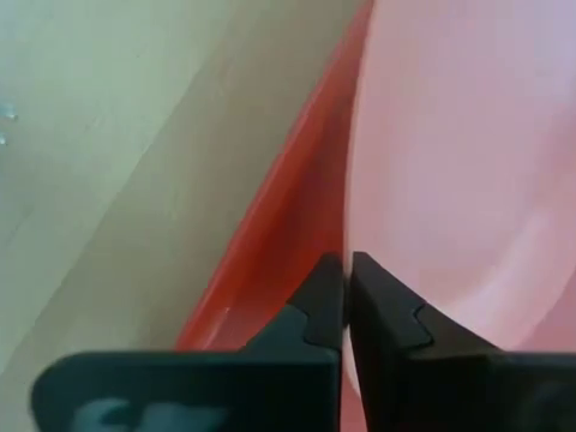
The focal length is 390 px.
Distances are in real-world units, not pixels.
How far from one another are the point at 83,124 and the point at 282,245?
0.255 feet

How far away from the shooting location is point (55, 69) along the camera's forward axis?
0.376 ft

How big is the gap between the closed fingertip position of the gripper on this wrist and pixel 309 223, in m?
0.050

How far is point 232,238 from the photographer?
143mm

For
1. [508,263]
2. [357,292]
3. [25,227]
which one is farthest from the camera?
[508,263]

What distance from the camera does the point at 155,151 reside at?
0.129 m

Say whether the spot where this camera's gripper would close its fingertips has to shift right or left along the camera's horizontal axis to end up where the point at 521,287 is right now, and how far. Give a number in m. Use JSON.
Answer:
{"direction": "right", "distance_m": 0.102}

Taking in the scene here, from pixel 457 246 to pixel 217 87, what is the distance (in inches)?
4.61

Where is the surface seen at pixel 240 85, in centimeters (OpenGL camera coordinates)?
(-1.7, 4.7, -14.1)

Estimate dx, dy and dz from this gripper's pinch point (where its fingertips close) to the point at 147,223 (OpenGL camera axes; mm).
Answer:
(-61, 16, -21)

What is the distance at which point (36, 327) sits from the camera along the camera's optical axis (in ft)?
0.383

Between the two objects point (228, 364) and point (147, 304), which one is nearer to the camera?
point (228, 364)

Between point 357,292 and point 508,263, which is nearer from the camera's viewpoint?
point 357,292

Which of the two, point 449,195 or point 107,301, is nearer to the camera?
point 107,301

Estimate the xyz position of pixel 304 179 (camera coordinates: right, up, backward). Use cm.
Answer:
(0.6, 1.4, -15.0)

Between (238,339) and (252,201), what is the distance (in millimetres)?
52

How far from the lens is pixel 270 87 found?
0.480 ft

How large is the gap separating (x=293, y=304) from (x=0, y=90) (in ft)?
0.332

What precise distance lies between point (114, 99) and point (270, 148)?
2.17 inches

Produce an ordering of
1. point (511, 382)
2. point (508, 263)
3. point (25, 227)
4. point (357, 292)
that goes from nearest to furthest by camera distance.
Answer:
point (511, 382), point (357, 292), point (25, 227), point (508, 263)

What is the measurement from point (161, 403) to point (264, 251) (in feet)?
0.366

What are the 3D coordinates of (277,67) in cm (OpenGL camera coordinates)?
(-0.4, 5.6, -14.7)

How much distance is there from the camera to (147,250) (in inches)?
5.12

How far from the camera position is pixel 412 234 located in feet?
0.484

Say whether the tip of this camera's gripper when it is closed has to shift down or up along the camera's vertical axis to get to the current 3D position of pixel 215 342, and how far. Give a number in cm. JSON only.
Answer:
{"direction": "down", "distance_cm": 2.8}

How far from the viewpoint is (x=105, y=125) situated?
0.399 feet

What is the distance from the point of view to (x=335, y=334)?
2.51 inches
